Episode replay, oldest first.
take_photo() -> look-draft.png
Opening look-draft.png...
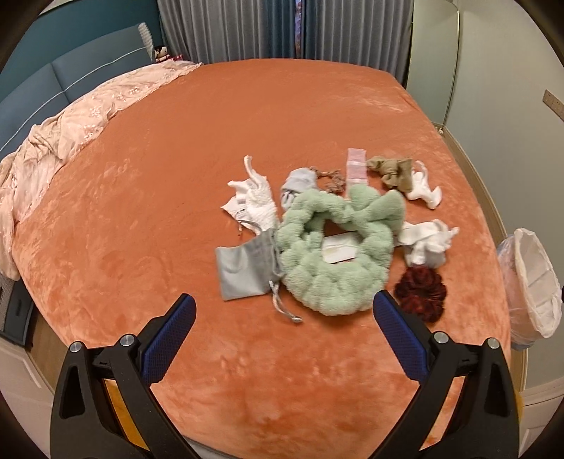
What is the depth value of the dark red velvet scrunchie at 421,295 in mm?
~223 mm
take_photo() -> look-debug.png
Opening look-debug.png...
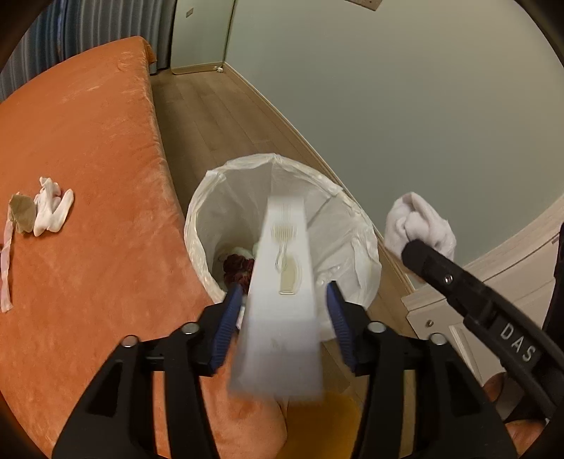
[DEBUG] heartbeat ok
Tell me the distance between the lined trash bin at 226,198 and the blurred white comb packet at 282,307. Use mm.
~217 mm
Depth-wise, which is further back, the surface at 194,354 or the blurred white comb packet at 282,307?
the blurred white comb packet at 282,307
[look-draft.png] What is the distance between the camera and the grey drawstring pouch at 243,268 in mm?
~272 mm
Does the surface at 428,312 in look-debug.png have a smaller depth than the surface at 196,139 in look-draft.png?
no
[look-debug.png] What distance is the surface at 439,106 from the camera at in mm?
~517 mm
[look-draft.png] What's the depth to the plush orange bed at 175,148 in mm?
~478 mm
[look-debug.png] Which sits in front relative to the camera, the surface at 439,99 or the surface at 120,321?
the surface at 120,321
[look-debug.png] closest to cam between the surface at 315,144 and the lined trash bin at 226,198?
the lined trash bin at 226,198
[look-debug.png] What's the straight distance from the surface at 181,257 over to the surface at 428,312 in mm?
~994 mm
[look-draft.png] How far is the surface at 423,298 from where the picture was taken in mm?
~218 mm
